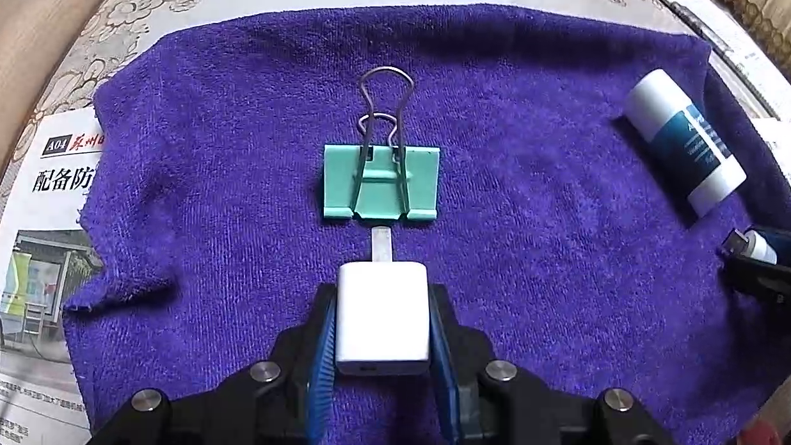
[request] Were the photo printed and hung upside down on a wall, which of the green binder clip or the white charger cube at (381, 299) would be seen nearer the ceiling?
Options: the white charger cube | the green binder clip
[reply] the white charger cube
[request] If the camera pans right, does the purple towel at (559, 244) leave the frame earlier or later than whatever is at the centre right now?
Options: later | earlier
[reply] later
